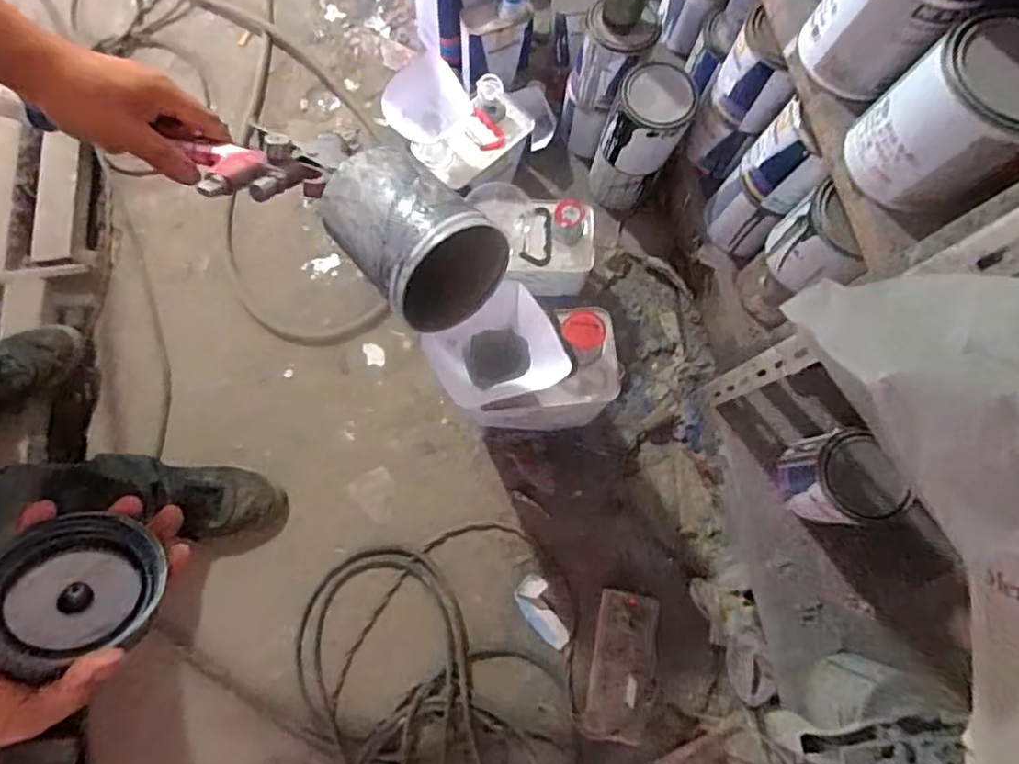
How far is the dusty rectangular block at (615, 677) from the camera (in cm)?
82.9
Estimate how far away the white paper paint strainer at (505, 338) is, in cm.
56.9
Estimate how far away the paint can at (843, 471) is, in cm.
76.3
